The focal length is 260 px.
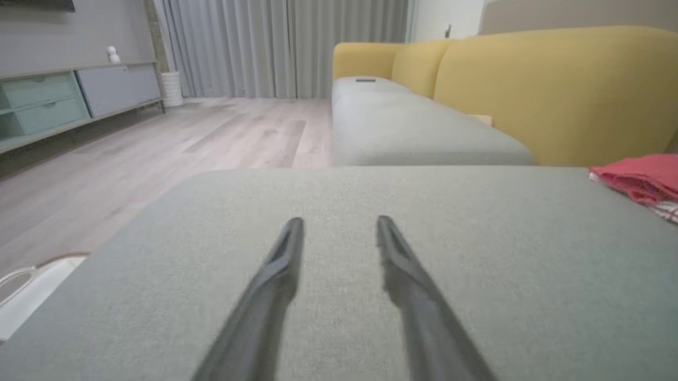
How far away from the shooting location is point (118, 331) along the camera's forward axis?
0.207 meters

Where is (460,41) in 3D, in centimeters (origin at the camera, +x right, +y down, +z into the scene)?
(66.8, -82.5, 144.7)

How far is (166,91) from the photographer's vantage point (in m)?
2.845

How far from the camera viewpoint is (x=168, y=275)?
25.8 cm

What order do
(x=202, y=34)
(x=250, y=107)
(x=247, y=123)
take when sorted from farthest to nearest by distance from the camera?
(x=202, y=34)
(x=250, y=107)
(x=247, y=123)

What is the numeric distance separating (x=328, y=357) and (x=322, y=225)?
0.158 m

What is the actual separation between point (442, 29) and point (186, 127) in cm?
236.6

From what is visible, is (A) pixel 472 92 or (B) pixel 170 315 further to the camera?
(A) pixel 472 92

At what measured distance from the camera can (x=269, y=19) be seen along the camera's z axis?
334.2cm

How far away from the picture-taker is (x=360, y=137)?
0.814 meters

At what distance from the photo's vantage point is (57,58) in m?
1.903

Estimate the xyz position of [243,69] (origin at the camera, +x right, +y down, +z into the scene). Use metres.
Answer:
(-1.303, -1.657, 3.594)

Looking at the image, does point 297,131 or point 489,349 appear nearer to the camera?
point 489,349

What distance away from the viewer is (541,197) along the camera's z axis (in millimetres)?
386

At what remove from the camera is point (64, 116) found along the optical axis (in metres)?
1.605

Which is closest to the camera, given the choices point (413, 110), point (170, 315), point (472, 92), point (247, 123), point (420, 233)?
point (170, 315)

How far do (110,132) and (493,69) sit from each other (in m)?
2.682

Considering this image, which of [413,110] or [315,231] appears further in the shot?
[413,110]

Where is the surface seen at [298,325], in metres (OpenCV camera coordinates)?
(-0.034, 0.113, 0.212)

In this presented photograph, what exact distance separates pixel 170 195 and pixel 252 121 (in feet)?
7.166

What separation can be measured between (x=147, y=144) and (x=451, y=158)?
1.986 meters

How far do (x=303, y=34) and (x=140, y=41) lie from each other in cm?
186.5

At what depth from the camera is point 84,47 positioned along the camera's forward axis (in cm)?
213.7
